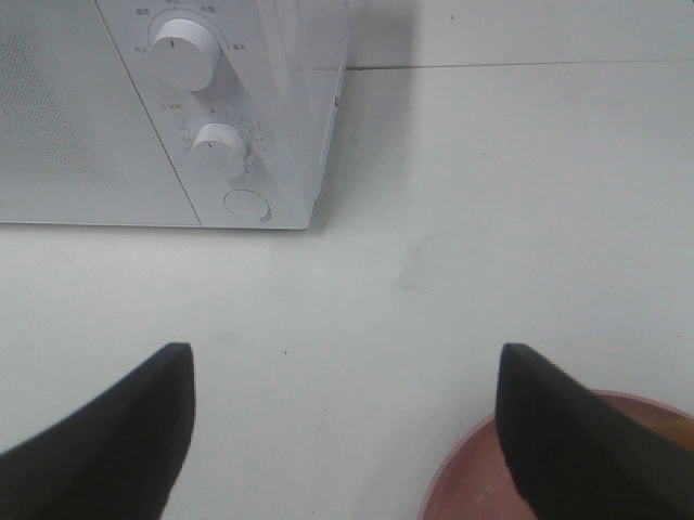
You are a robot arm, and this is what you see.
Suppose someone pokes the pink plate seen at (x=471, y=488) so it slides right in the picture; does it go away from the centre or toward the centre of the frame?
away from the centre
Which of the image's two halves, right or left, should you print if you want the part of the pink plate seen at (x=471, y=488) in the print?
right
Which side border of the image, right or left, has less space between it and the microwave seen at (x=153, y=113)?
left
